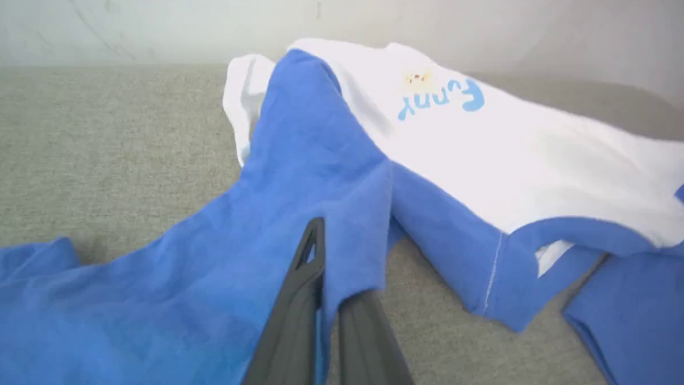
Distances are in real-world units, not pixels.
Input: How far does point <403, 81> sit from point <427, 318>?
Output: The distance is about 15.3 centimeters.
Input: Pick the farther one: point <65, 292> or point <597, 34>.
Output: Farther: point <597, 34>
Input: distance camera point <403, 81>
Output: I'd estimate 19.5 centimeters.
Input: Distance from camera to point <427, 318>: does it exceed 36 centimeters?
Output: nope
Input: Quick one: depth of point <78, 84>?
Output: Estimated at 20.5 centimeters.
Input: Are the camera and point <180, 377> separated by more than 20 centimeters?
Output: nope
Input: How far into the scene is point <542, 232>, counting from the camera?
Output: The depth is 18.2 centimeters.
